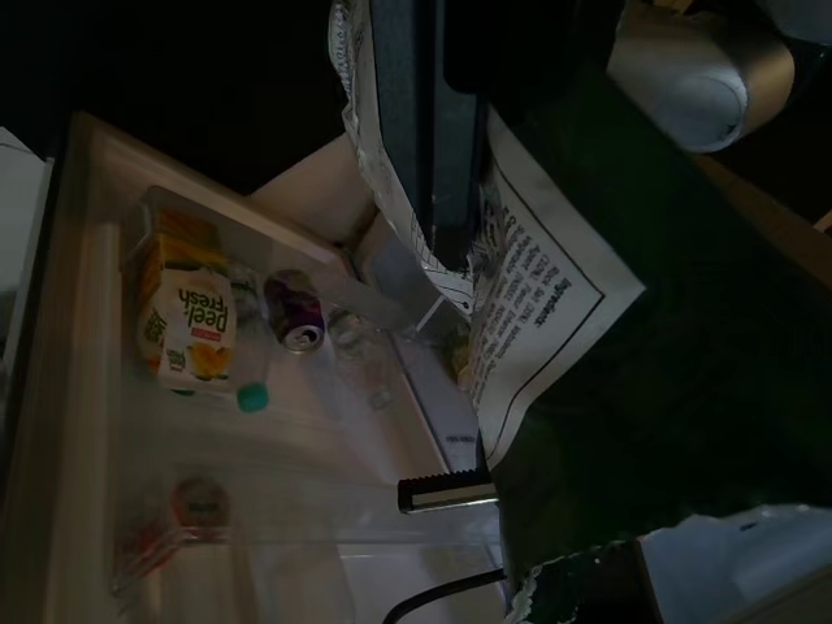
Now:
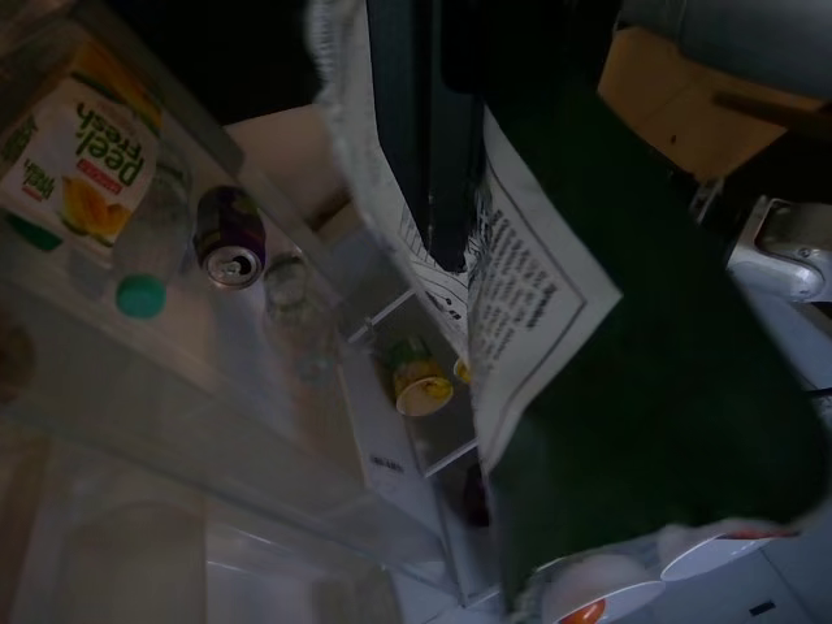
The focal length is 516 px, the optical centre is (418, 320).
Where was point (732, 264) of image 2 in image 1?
hidden
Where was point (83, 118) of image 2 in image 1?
[185, 301]
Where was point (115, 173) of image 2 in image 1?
[213, 327]
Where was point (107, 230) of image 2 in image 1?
[221, 368]
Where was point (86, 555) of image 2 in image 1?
[281, 581]
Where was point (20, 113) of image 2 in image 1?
[146, 306]
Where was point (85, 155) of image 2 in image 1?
[193, 324]
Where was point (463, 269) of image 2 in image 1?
on the gripper
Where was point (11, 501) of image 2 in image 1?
[237, 563]
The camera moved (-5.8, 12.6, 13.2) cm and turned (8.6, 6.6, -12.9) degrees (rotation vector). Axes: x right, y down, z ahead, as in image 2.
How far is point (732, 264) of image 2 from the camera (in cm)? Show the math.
Match in image 1: hidden, so can't triangulate
Depth by eye ≈ 34.2 cm
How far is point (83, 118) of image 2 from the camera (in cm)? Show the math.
Match in image 1: (185, 301)
Lens distortion: small
Without the rotation = (185, 301) rotated by (-8.6, -6.6, 12.9) degrees = (112, 318)
Shift in y = 318 − 118 = 200 px
Pixels from centre = 318 − 320 = -2 px
Depth = (focal length × move down − pixels from centre × move ahead) ÷ shift = (516 × 12.6 − (-2) × 13.2) ÷ 200 = (6501.6 − (-26.4)) ÷ 200 = 6528 ÷ 200 = 32.6 cm
